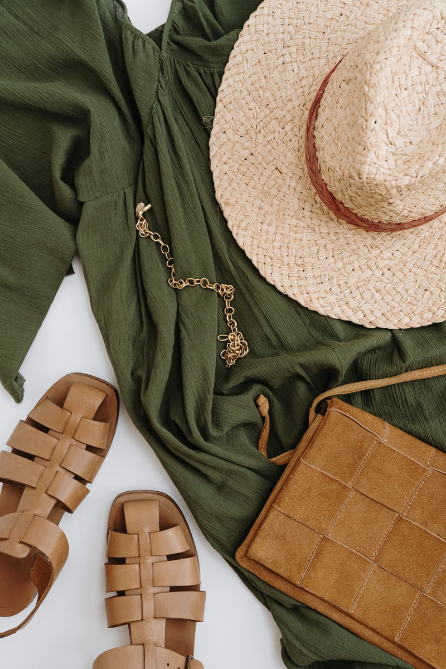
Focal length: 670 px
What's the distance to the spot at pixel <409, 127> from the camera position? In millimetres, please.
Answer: around 551 millimetres
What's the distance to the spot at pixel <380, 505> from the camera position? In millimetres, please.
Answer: around 672 millimetres
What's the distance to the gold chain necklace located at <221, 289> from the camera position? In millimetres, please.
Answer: around 705 millimetres
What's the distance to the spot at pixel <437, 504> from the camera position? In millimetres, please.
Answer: around 672 millimetres
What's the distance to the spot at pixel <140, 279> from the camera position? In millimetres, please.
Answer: around 703 millimetres
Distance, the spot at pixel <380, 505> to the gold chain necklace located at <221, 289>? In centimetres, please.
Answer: around 27.3 centimetres
